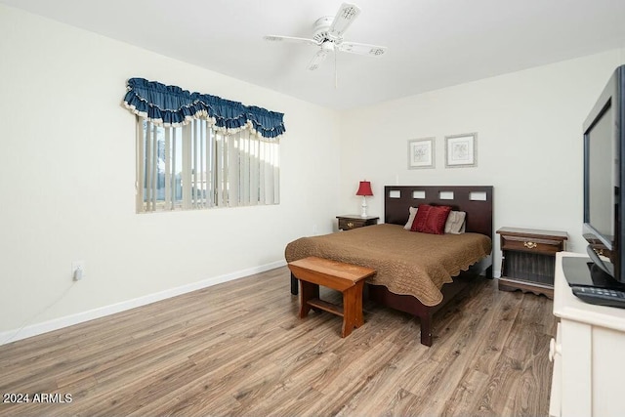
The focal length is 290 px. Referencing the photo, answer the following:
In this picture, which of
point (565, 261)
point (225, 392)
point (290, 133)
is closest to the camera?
point (565, 261)

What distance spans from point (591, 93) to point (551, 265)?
6.15 ft

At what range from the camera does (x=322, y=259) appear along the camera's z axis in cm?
279

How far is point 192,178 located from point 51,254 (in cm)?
140

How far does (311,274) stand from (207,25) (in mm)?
2314

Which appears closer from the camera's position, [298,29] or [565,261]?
[565,261]

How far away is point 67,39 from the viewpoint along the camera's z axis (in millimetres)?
2438

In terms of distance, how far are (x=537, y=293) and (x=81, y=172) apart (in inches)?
180

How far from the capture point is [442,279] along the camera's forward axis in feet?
7.47

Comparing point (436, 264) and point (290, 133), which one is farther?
point (290, 133)

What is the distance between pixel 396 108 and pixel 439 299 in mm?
3301

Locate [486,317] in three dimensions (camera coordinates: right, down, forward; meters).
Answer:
(1.54, 0.97, 2.56)

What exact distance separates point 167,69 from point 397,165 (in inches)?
131

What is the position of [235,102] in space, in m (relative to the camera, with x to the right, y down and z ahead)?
(-0.96, -1.33, 3.61)

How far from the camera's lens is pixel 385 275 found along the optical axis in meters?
2.33

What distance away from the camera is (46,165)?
7.73 feet

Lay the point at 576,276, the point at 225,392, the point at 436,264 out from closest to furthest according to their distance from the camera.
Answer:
the point at 576,276 < the point at 225,392 < the point at 436,264

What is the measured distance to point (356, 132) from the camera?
16.6 ft

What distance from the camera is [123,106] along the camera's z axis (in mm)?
2744

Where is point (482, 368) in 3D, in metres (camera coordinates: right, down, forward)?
(1.08, 1.02, 1.84)

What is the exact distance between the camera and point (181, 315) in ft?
8.70

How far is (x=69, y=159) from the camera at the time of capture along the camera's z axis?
2465 millimetres

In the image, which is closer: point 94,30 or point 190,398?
point 190,398
